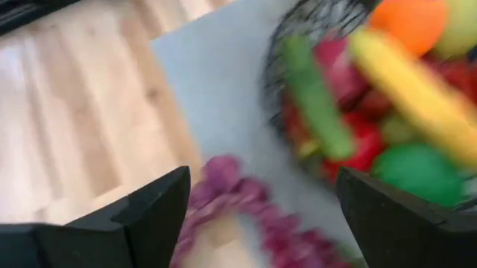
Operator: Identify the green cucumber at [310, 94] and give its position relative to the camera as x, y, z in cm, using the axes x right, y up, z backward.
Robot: (8.0, 4.6, -26.9)
